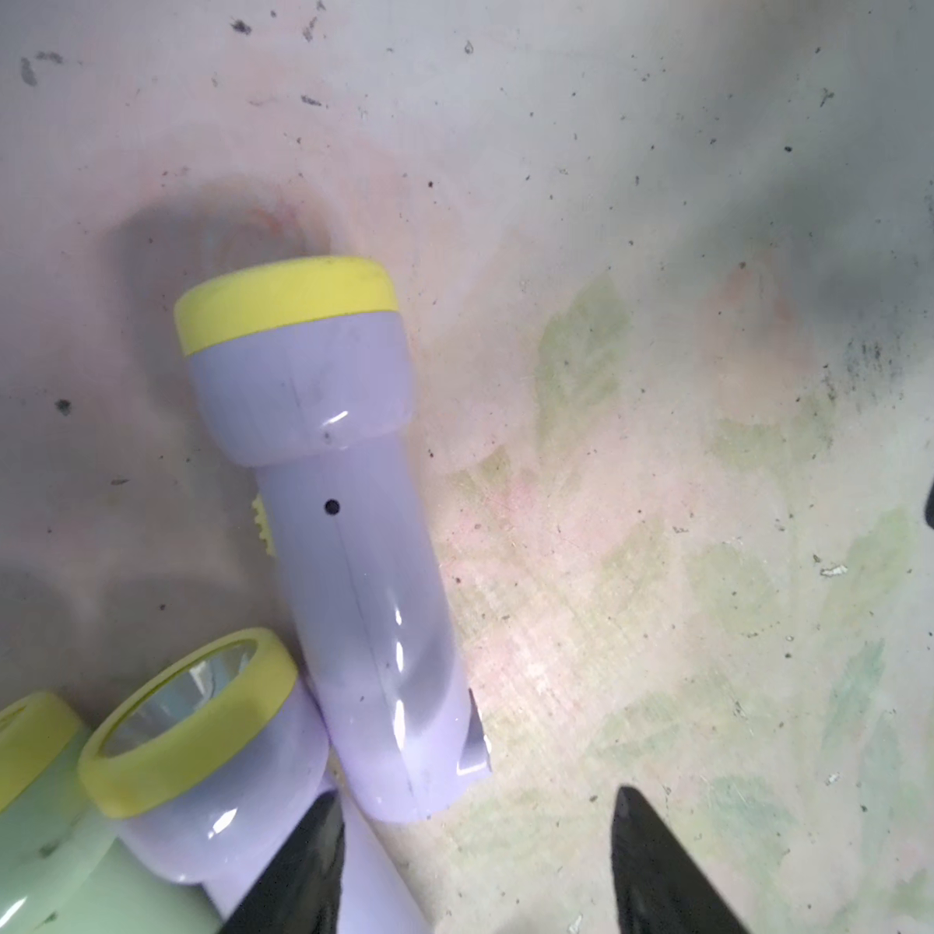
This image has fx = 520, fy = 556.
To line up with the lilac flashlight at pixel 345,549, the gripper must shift left.
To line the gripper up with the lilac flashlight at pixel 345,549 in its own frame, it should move 3 centimetres left and 3 centimetres up.
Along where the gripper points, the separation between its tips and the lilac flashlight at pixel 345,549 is 3 centimetres.
